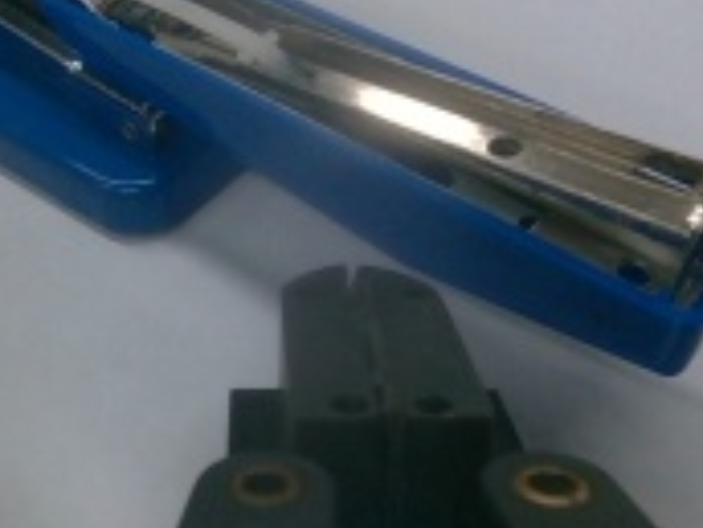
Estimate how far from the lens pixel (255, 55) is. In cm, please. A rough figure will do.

Around 13 cm

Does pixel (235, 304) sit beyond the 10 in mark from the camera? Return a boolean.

False

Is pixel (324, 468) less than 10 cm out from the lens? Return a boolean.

True

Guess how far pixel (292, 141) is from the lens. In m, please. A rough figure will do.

Around 0.13 m

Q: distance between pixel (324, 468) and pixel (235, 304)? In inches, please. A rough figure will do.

Around 3 in

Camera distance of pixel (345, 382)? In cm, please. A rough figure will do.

Around 8 cm

